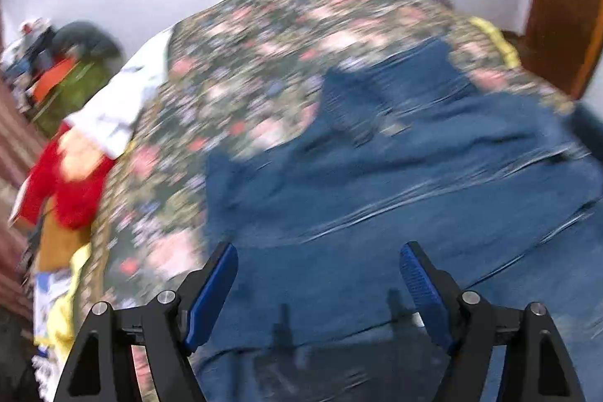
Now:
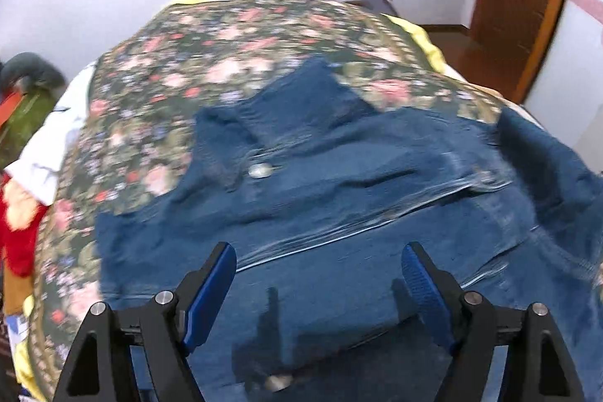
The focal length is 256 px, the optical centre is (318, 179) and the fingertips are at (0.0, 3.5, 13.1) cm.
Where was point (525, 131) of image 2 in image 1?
[593, 120]
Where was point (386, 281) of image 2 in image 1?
[503, 224]
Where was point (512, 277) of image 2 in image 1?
[596, 223]
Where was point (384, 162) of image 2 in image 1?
[501, 129]
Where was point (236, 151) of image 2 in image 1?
[366, 110]
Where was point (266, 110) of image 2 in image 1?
[395, 76]
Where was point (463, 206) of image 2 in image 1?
[559, 167]
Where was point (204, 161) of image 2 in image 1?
[334, 115]
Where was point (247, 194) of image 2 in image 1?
[379, 147]
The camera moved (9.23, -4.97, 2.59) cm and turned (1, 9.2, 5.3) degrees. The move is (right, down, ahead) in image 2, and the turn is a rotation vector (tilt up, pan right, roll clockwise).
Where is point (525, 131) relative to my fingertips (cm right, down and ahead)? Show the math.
In image 1: (593, 120)
Lens distortion: too large to triangulate
Depth ≈ 18.4 cm
Right of the camera ≈ 19.9 cm
Down from the camera ≈ -4.5 cm
Offset = (right, down, depth) − fingertips = (19.9, -4.5, 18.4) − (0.0, 3.5, 13.1) = (19.9, -8.0, 5.3) cm
Is that point where the fingertips would close? no
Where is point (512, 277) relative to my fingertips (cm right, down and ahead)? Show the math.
In image 1: (596, 223)
Lens distortion: too large to triangulate
Depth ≈ 13.7 cm
Right of the camera ≈ 14.3 cm
Down from the camera ≈ 7.3 cm
Offset = (right, down, depth) − fingertips = (14.3, 7.3, 13.7) − (0.0, 3.5, 13.1) = (14.3, 3.8, 0.6) cm
Is that point where the fingertips would close? no
